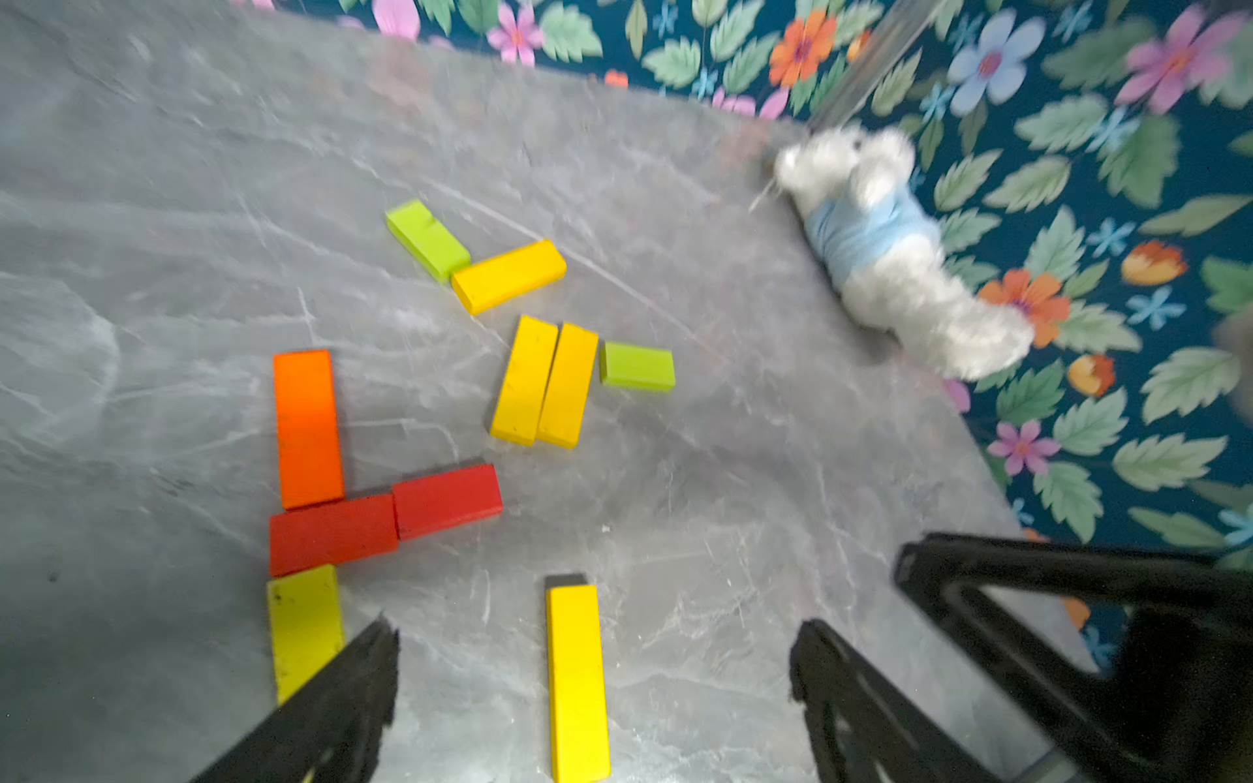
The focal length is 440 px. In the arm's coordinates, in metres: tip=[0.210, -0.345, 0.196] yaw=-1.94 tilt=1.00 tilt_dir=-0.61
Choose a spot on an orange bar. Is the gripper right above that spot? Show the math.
Orange bar: at (308, 429)
Spot straight below the gripper: (489, 644)
Gap right in the picture ≈ -0.116 m
Gap up in the picture ≈ 0.103 m
Picture right, in the arm's axes = (cos(yaw), sin(yaw)) = (cos(-1.94), sin(-1.94)) = (-0.361, -0.933)
Picture up, in the arm's axes = (-sin(yaw), cos(yaw)) = (0.933, -0.361)
Move = gap right × picture right + gap up × picture up = -0.116 × (-0.361, -0.933) + 0.103 × (0.933, -0.361) = (0.138, 0.071) m
New position = tip + move = (0.210, -0.345) + (0.138, 0.071) = (0.348, -0.274) m
Distance to move = √(0.138² + 0.071²) = 0.155 m
Lined up (within 0.02 m)? 0.155 ≥ 0.02, so no
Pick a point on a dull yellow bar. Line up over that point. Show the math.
Dull yellow bar: at (305, 628)
Spot straight below the gripper: (489, 644)
Gap right in the picture ≈ -0.091 m
Gap up in the picture ≈ 0.006 m
Picture right, in the arm's axes = (cos(yaw), sin(yaw)) = (cos(-1.94), sin(-1.94)) = (-0.361, -0.933)
Picture up, in the arm's axes = (-sin(yaw), cos(yaw)) = (0.933, -0.361)
Move = gap right × picture right + gap up × picture up = -0.091 × (-0.361, -0.933) + 0.006 × (0.933, -0.361) = (0.038, 0.083) m
New position = tip + move = (0.210, -0.345) + (0.038, 0.083) = (0.248, -0.262) m
Distance to move = √(0.038² + 0.083²) = 0.091 m
Lined up to begin with (within 0.02 m)? 0.091 ≥ 0.02, so no
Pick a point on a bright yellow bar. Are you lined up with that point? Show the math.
Bright yellow bar: at (575, 676)
Spot straight below the gripper: (489, 644)
Gap right in the picture ≈ 0.050 m
Gap up in the picture ≈ -0.015 m
Picture right, in the arm's axes = (cos(yaw), sin(yaw)) = (cos(-1.94), sin(-1.94)) = (-0.361, -0.933)
Picture up, in the arm's axes = (-sin(yaw), cos(yaw)) = (0.933, -0.361)
Move = gap right × picture right + gap up × picture up = 0.050 × (-0.361, -0.933) + (-0.015) × (0.933, -0.361) = (-0.032, -0.041) m
New position = tip + move = (0.210, -0.345) + (-0.032, -0.041) = (0.178, -0.386) m
Distance to move = √((-0.032)² + (-0.041)²) = 0.052 m
Lined up (within 0.02 m)? 0.052 ≥ 0.02, so no
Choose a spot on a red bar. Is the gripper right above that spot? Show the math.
Red bar: at (331, 533)
Spot straight below the gripper: (489, 644)
Gap right in the picture ≈ -0.091 m
Gap up in the picture ≈ 0.049 m
Picture right, in the arm's axes = (cos(yaw), sin(yaw)) = (cos(-1.94), sin(-1.94)) = (-0.361, -0.933)
Picture up, in the arm's axes = (-sin(yaw), cos(yaw)) = (0.933, -0.361)
Move = gap right × picture right + gap up × picture up = -0.091 × (-0.361, -0.933) + 0.049 × (0.933, -0.361) = (0.079, 0.067) m
New position = tip + move = (0.210, -0.345) + (0.079, 0.067) = (0.289, -0.278) m
Distance to move = √(0.079² + 0.067²) = 0.104 m
Lined up (within 0.02 m)? 0.104 ≥ 0.02, so no
